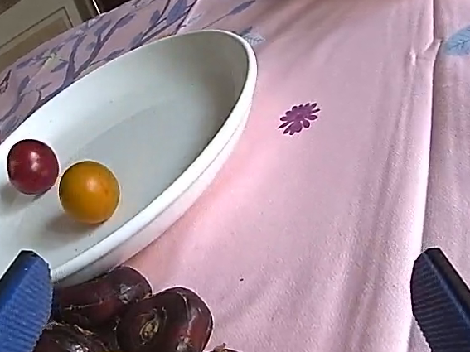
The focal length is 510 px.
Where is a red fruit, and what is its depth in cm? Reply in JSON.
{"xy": [33, 166], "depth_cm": 35.0}
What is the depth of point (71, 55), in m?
0.63
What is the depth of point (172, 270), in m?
0.25
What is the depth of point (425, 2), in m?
0.32
